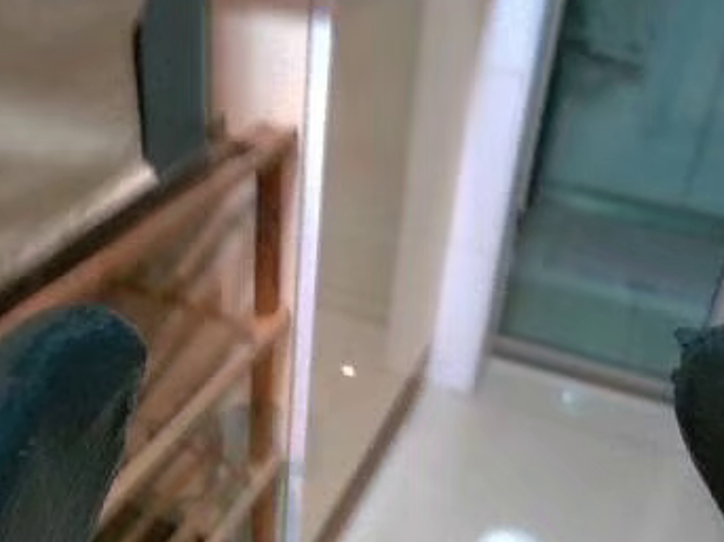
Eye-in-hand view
From the viewpoint, pixel (260, 397) is farther than pixel (30, 378) by approximately 74.9 centimetres.
Measured from the camera, the farther of pixel (271, 243) and pixel (1, 87) is pixel (271, 243).
Along the camera's viewing axis, pixel (203, 342) is 74.8 centimetres out.
The image puts pixel (142, 467) at a depth of 64.8 centimetres.
The estimated depth of pixel (454, 353) from the camera is 135.4 centimetres.
From pixel (142, 467) to pixel (260, 397) it is 19.1 centimetres.
